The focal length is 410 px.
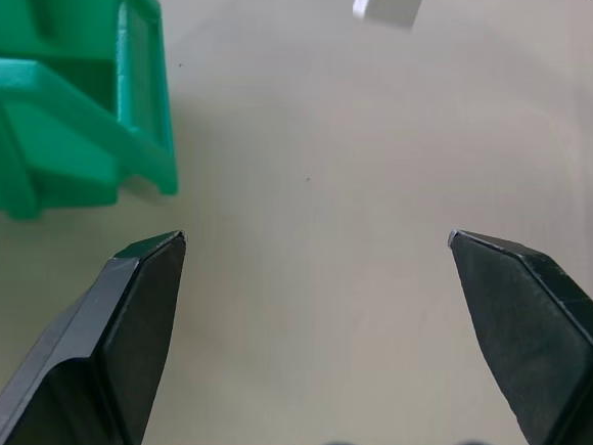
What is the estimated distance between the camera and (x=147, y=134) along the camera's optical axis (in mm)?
149

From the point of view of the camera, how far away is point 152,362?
3.02 inches

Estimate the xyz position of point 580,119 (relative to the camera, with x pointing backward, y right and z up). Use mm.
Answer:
(-344, 241, 88)

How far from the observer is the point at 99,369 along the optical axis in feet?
0.20

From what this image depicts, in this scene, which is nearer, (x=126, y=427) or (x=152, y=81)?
(x=126, y=427)

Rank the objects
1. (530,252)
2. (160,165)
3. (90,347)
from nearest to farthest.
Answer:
1. (90,347)
2. (530,252)
3. (160,165)

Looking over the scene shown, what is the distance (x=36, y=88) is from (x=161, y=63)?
3.52 inches

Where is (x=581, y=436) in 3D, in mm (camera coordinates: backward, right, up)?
(-66, 46, -35)

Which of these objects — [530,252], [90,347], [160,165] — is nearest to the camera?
[90,347]

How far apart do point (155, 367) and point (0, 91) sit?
0.285 ft

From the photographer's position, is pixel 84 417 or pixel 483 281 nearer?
pixel 84 417

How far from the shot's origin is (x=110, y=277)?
0.236 ft

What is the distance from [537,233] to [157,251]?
0.795 feet

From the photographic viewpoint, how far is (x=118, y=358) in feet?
0.21

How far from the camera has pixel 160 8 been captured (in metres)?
0.20

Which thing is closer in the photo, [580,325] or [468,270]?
[580,325]

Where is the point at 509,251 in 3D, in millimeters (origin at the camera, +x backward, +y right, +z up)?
(-83, 44, -6)

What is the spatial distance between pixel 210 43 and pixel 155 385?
0.776 ft

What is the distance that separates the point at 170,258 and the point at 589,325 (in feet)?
0.26

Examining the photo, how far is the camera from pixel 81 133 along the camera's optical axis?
0.403ft

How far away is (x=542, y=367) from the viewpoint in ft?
0.23

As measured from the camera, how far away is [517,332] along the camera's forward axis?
78mm
